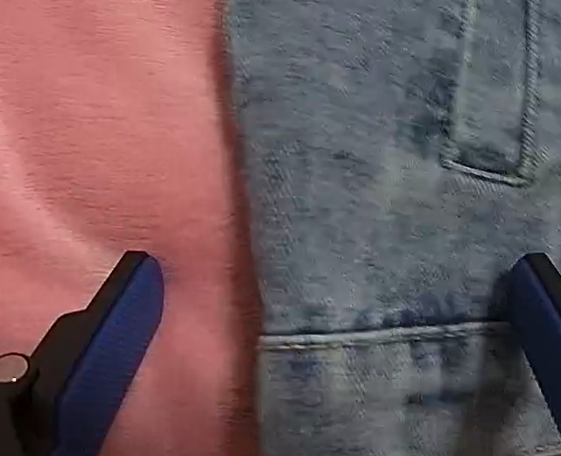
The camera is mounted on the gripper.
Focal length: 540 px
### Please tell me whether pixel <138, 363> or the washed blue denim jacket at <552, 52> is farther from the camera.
The washed blue denim jacket at <552, 52>

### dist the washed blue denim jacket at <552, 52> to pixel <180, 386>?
11.9 cm

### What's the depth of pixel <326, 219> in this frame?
10.6 cm

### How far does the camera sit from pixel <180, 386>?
10.3 cm

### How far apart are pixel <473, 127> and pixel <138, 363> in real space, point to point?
8.6 cm

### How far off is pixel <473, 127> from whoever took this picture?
11.3 cm

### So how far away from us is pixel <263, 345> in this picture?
10.2 cm

